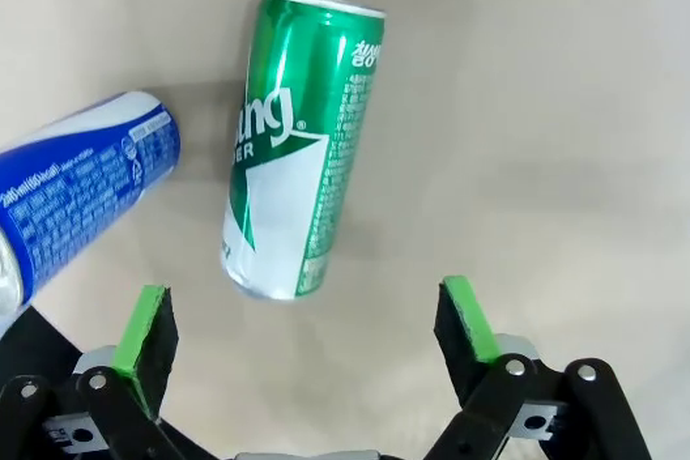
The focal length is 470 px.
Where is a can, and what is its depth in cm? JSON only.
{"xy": [315, 50], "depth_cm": 16.8}
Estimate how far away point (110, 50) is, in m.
0.233
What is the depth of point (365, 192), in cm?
23.6
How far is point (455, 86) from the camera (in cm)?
21.1
